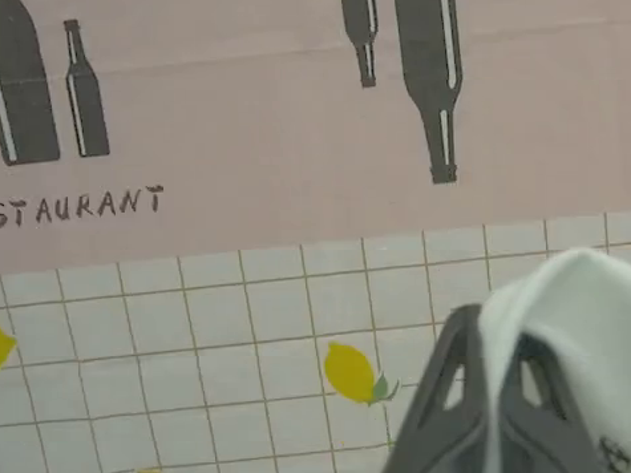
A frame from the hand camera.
[INFO] the surface at (566,225) depth estimate (inches): 19.9
[INFO] lemon-dotted white grid in view: Y
[INFO] the surface at (25,286) ↔ the surface at (295,56) distance (inches): 11.6
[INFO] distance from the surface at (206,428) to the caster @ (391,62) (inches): not in frame
